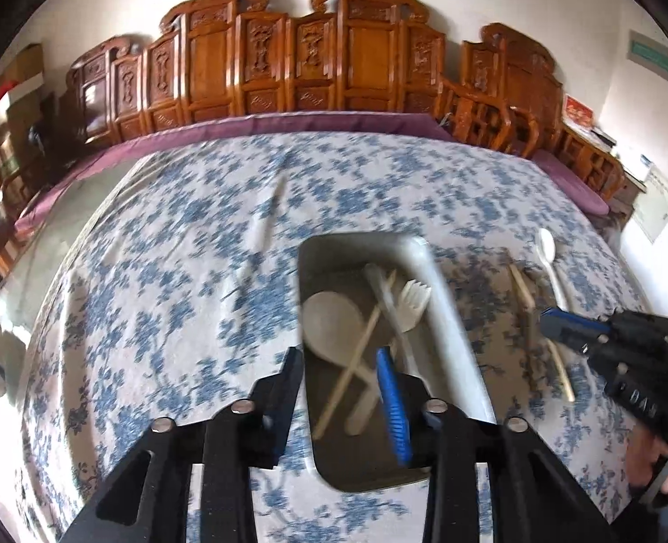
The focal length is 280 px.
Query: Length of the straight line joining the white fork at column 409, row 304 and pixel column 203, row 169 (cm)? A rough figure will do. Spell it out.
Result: forty-four centimetres
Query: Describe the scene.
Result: A table covered with a blue and white floral cloth holds a grey metal tray with several utensils in it, and a spoon and a stick lie on the cloth to its right. Black gripper jaws reach in from the bottom, and another black gripper with a hand near it is at the right edge. Carved wooden seats with purple cushions stand behind the table.
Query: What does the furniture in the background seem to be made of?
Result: Carved brown wood.
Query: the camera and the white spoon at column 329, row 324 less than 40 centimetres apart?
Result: yep
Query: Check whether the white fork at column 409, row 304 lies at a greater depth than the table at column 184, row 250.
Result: nope
